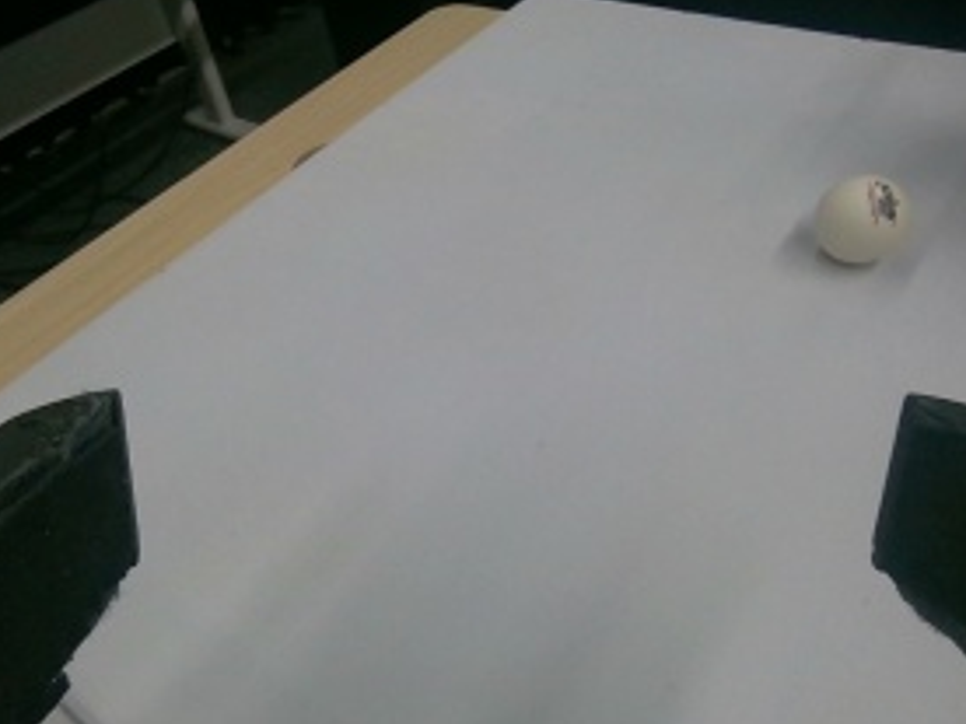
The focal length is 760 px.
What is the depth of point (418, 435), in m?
0.321
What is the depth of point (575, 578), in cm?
26.9
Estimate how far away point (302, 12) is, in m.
2.387
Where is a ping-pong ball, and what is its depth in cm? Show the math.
Pixel: (862, 218)
Edges: (843, 182), (880, 258)
Span in pixels = √((880 − 843)² + (258 − 182)²) = 85 px
Real span ≈ 3.7 cm
Distance from the camera = focal length × real span ÷ span in pixels = 760 × 3.7 ÷ 85 = 33.1 cm
